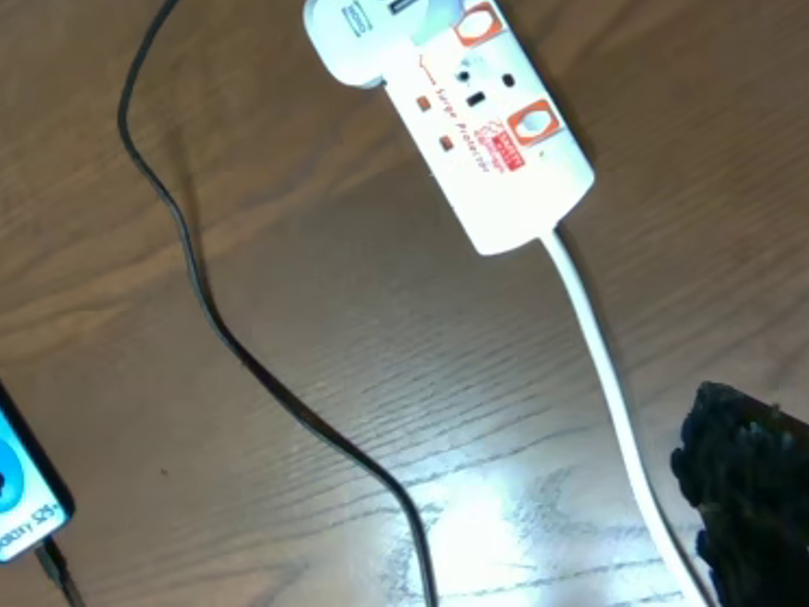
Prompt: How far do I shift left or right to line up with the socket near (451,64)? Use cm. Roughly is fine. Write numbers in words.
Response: Seven centimetres to the right.

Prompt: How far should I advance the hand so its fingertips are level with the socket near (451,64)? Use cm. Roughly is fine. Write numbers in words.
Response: Twenty-six centimetres.

